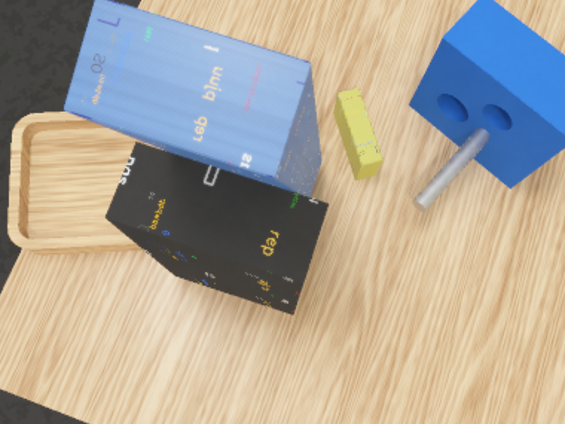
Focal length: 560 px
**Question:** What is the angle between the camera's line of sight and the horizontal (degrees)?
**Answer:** approx. 75°

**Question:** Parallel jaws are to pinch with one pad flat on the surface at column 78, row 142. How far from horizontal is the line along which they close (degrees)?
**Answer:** approx. 90°

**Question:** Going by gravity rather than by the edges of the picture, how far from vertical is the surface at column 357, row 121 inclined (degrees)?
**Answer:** approx. 89°

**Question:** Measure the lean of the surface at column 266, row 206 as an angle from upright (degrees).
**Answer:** approx. 90°

